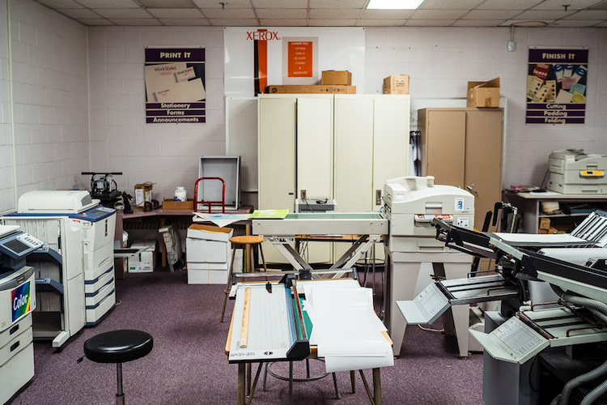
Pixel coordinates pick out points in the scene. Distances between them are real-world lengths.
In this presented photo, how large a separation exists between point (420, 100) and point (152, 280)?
144 inches

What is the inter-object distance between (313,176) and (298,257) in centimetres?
194

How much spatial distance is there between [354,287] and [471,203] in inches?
57.1

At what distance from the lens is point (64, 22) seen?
5.71 meters

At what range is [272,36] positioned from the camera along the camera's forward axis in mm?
6297

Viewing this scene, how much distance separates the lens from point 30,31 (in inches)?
197

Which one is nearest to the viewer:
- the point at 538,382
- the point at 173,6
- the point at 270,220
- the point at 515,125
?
the point at 538,382

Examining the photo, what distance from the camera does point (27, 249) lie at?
3.29 m

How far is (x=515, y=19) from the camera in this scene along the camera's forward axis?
5.94 m

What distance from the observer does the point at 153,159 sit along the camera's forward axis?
645 cm

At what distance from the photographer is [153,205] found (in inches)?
242

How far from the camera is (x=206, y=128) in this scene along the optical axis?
6410 mm

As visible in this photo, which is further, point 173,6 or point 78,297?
point 173,6

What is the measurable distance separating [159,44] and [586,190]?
511 centimetres

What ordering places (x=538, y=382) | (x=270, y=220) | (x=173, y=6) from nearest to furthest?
(x=538, y=382)
(x=270, y=220)
(x=173, y=6)

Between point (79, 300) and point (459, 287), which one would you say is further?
point (79, 300)

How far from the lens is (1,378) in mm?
3072

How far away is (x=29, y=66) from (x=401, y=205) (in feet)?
12.2

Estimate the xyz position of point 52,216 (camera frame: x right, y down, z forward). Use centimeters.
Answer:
(-188, 11, 398)

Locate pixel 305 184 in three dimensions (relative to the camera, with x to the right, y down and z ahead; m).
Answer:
(0.02, -0.20, 5.82)

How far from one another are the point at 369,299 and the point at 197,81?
453 centimetres

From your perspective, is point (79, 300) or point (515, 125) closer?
point (79, 300)

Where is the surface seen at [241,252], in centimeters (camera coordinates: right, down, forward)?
(-68, 55, 587)
